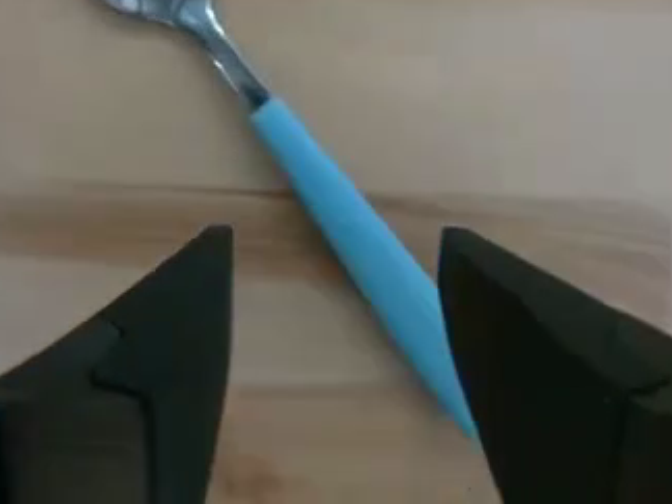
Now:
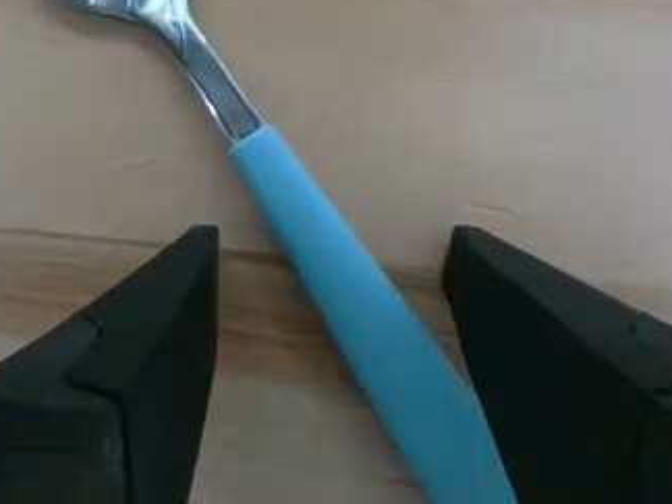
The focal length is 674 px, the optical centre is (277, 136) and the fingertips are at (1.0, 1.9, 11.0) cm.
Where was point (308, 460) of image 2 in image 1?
[317, 337]
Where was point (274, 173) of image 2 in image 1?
[281, 133]
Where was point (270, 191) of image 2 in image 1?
[280, 148]
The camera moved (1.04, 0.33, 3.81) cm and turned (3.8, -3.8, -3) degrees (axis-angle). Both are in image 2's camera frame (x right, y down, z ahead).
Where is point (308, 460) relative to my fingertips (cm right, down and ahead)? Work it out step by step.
In image 1: (317, 337)
Lens distortion: small
Corrected for the turn = (317, 337) rotated by (-3.8, 3.8, 3) degrees = (351, 391)
Shift in y = 391 - 460 = -69 px
Pixels from centre = 391 - 136 = 255 px
Depth = (focal length * move down - pixels from centre * move ahead) / shift = (674 * 0.33 - 255 * 3.81) / (-69) = (222.42 - 971.55) / (-69) = -749.13 / (-69) = 10.9 cm
Right of the camera = (x - centre x) * depth / focal length = (308 - 277) * 10.9 / 674 = 0.5 cm
Down from the camera = (y - centre y) * depth / focal length = (460 - 136) * 10.9 / 674 = 5.2 cm
Offset = (right, down, depth) - fingertips = (0.5, 5.2, 10.9) - (1.0, 1.9, 11.0) = (-0.5, 3.3, -0.1) cm
Between the fingers? no
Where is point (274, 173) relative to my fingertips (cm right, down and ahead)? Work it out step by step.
In image 1: (281, 133)
Lens distortion: small
Corrected for the turn = (281, 133) rotated by (-3.8, 3.8, 3) degrees = (325, 179)
Shift in x = 325 - 274 = 51 px
Pixels from centre = 325 - 277 = 48 px
Depth = (focal length * move right - pixels from centre * move ahead) / shift = (674 * 1.04 - 48 * 3.81) / 51 = (700.96 - 182.88) / 51 = 518.08 / 51 = 10.2 cm
Right of the camera = (x - centre x) * depth / focal length = (274 - 277) * 10.2 / 674 = 0.0 cm
Down from the camera = (y - centre y) * depth / focal length = (173 - 136) * 10.2 / 674 = 0.6 cm
Offset = (right, down, depth) - fingertips = (0.0, 0.6, 10.2) - (1.0, 1.9, 11.0) = (-1.0, -1.3, -0.8) cm
Between the fingers? maybe
